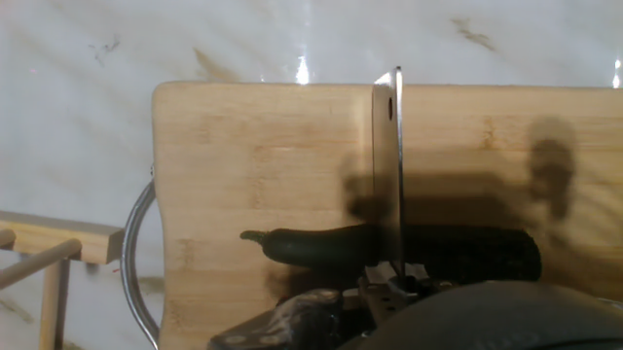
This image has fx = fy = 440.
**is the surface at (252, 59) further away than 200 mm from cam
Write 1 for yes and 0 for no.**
1

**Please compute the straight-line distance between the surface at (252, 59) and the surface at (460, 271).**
~179 mm

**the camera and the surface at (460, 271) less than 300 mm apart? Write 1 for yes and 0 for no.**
1

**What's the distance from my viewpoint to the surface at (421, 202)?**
~272 mm

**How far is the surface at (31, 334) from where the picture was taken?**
~301 mm

